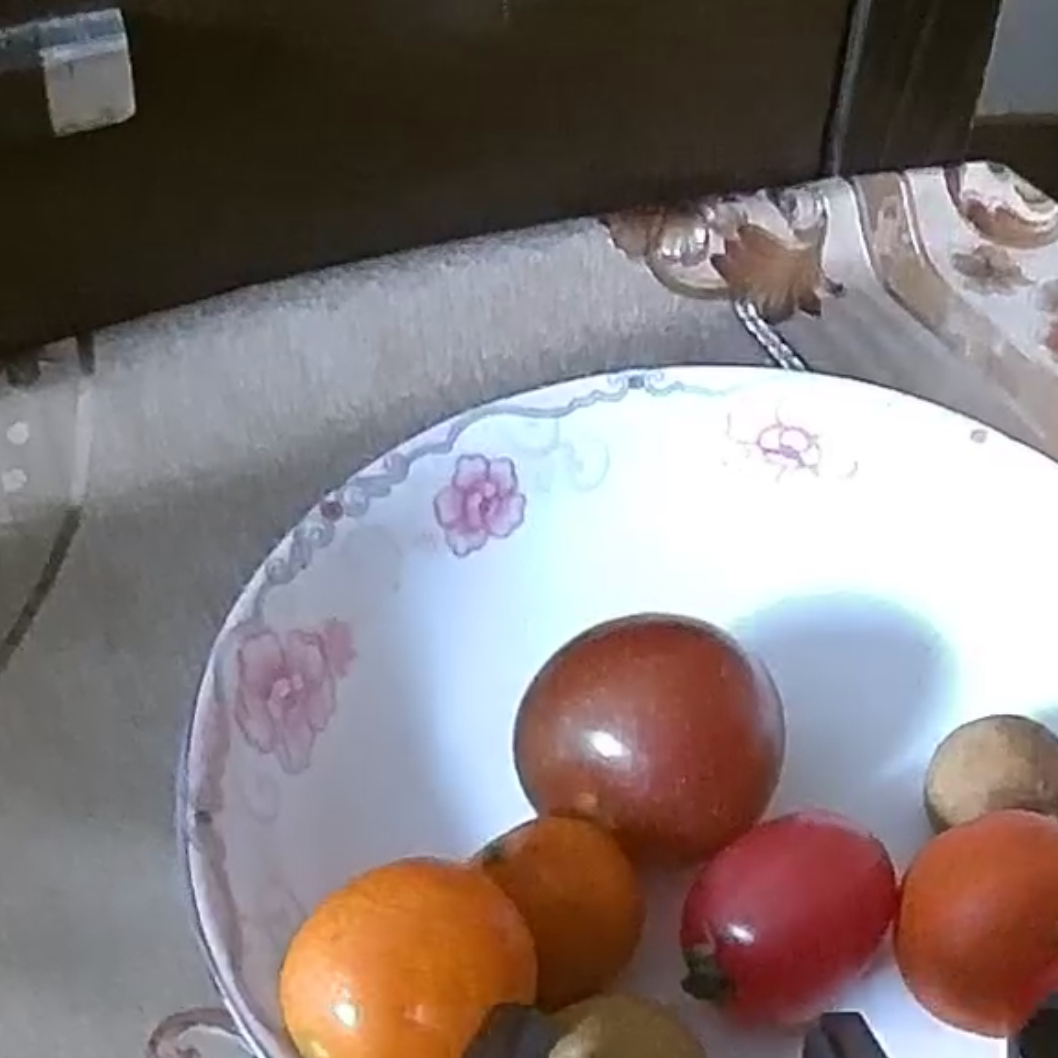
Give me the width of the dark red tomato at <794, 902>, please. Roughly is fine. Close to 3 cm.
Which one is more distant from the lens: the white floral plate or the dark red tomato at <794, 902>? The white floral plate, it's more distant.
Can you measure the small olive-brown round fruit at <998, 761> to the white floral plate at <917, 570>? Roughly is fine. ~6 cm
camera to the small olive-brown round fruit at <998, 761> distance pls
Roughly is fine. Approximately 22 cm.
